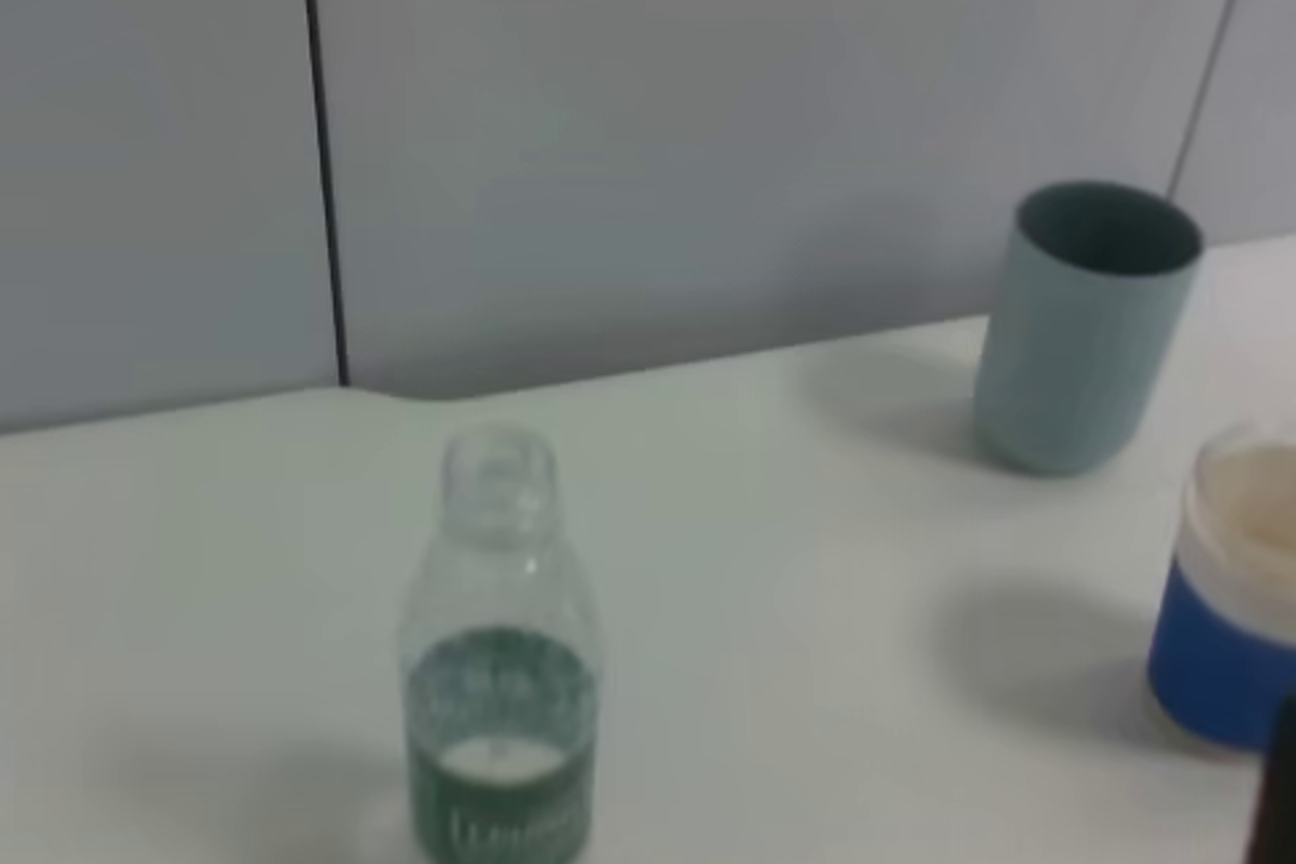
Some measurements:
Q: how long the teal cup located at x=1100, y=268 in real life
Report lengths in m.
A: about 0.127 m
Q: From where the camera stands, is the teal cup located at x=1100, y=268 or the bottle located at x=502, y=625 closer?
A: the bottle
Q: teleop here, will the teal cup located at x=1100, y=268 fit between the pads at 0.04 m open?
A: no
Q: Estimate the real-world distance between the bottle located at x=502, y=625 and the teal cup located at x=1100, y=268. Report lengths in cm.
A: about 38.3 cm
